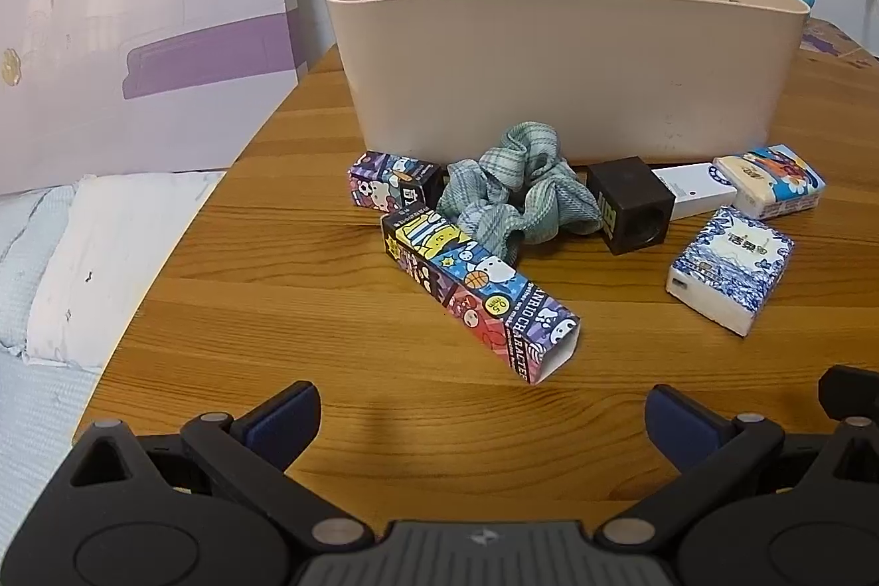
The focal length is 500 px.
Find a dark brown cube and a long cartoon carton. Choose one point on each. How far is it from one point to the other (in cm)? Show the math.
Dark brown cube: pixel (631, 214), depth ≈ 23.5 cm
Long cartoon carton: pixel (481, 290), depth ≈ 21.0 cm
Gap across the image ≈ 8.1 cm
Depth gap = 23.5 - 21.0 = 2.5 cm
Total distance = √(gap across the image² + depth gap²) = √(8.1² + 2.5²) = 8.5 cm
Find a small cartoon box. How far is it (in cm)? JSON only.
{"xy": [392, 179], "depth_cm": 27.0}
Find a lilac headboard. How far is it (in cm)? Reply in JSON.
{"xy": [119, 14], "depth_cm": 59.8}
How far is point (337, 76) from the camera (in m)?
0.433
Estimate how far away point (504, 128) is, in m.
0.273
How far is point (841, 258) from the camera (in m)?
0.244
